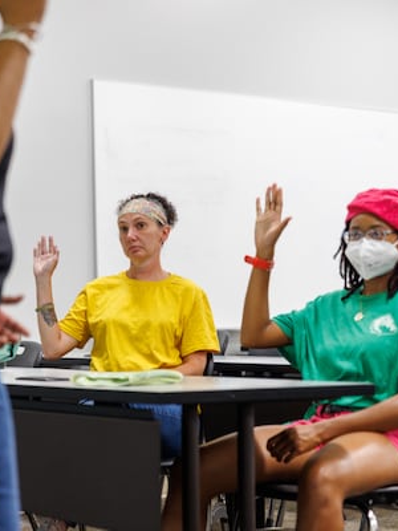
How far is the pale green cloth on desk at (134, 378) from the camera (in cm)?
207.8
